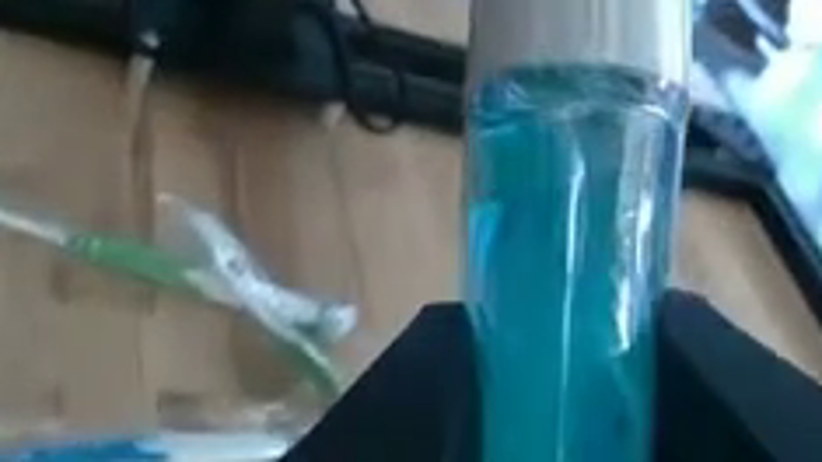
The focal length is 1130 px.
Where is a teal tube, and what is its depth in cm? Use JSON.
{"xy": [554, 274], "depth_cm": 9.1}
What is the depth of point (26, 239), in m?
0.463
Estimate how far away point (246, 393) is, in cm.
45.2
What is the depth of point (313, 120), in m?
0.621
